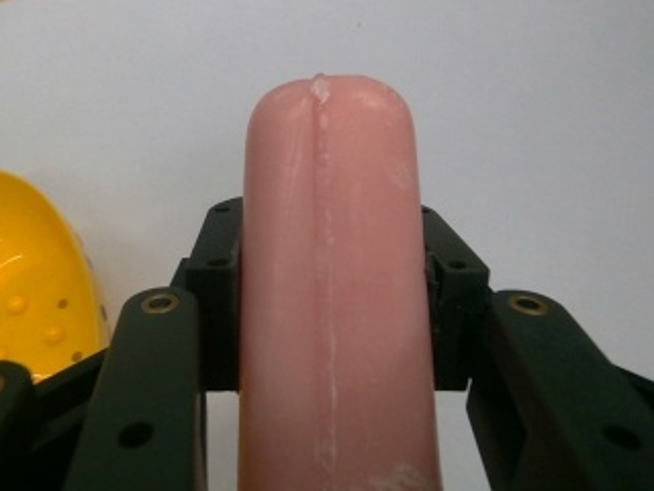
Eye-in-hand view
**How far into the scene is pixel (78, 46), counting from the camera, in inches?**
10.5 inches.

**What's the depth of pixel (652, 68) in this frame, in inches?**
12.9 inches.

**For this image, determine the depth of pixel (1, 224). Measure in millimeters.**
168 millimeters.

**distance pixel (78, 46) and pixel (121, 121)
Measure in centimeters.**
7.1 centimeters.

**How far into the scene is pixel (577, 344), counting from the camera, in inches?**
2.6 inches.

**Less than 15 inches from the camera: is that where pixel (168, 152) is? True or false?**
True.

